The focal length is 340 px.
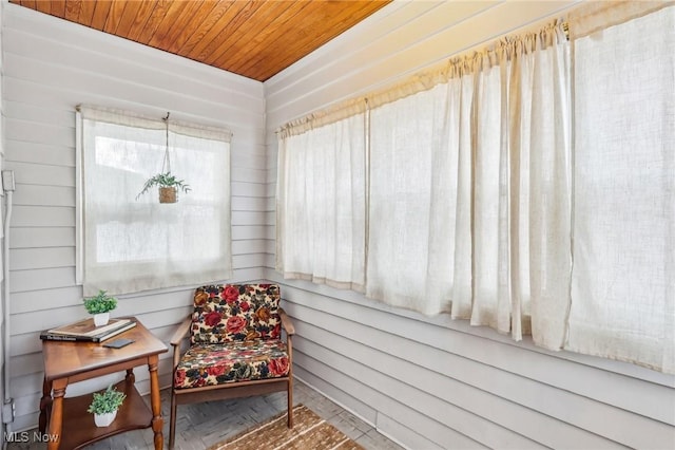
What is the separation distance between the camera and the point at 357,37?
2.29 m

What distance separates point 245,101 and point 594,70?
2.65 m

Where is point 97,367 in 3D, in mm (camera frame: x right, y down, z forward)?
(-1179, 697, 1651)

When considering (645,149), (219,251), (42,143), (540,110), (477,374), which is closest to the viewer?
(645,149)

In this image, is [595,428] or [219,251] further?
[219,251]

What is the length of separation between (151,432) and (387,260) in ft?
6.13

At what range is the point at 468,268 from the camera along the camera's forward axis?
1615 mm

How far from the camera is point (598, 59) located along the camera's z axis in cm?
123

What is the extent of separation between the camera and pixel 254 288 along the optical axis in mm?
2807

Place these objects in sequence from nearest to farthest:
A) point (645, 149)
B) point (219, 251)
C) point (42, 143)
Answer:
point (645, 149) < point (42, 143) < point (219, 251)

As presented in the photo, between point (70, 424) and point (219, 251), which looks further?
point (219, 251)

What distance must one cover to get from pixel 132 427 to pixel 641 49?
284 centimetres

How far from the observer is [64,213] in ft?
7.38

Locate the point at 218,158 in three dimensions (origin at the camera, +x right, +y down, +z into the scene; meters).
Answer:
(-1.02, -0.57, 2.89)

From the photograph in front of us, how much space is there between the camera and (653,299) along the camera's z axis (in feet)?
3.71

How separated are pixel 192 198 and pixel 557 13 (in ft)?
8.48

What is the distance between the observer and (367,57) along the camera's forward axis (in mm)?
2209

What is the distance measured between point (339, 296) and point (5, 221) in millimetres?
2077

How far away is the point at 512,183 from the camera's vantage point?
145 cm

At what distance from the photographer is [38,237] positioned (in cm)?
216

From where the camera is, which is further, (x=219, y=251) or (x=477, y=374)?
(x=219, y=251)

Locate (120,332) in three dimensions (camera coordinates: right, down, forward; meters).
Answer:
(-1.34, 0.66, 2.07)

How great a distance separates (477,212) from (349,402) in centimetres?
165
